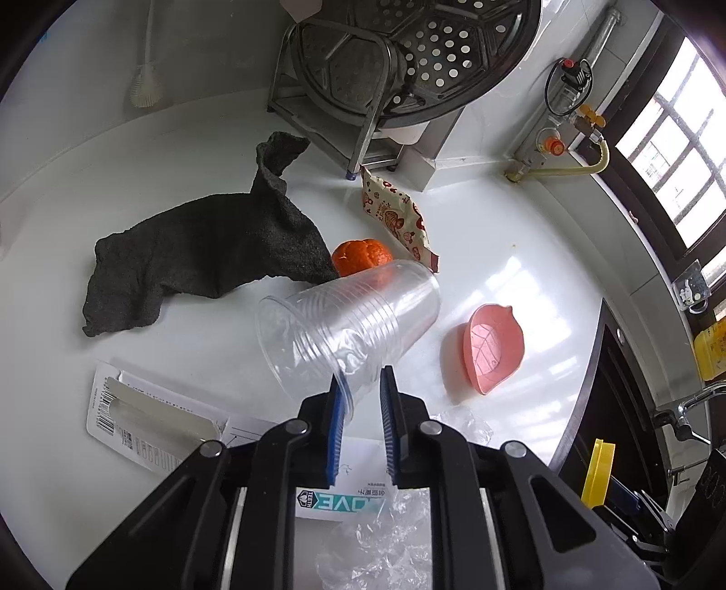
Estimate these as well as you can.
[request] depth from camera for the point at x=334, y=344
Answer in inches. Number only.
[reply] 4.4
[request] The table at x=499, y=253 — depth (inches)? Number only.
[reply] 12.4
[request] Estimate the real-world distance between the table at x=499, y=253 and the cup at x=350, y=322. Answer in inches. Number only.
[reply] 10.7
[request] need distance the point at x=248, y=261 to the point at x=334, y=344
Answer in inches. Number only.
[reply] 3.7
